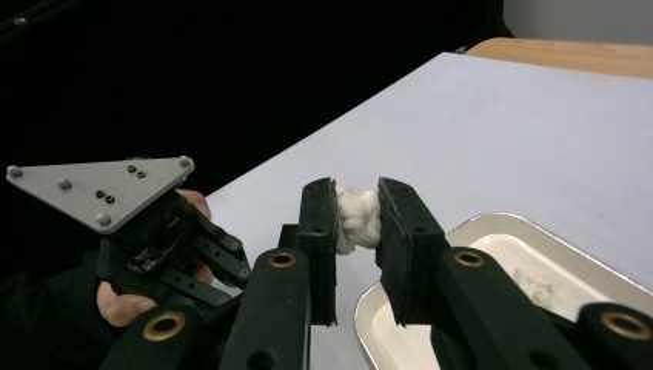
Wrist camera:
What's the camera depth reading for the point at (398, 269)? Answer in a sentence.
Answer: From the viewpoint of this photo, the point at (398, 269) is 0.081 m away.
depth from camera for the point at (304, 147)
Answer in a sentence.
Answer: Measured from the camera, the point at (304, 147) is 0.528 m away.
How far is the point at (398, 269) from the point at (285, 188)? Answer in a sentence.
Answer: The direct distance between the point at (398, 269) and the point at (285, 188) works out to 0.384 m.
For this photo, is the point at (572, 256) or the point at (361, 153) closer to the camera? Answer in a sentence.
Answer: Comparing how far the point at (572, 256) and the point at (361, 153) are from the camera, the nearer is the point at (572, 256).
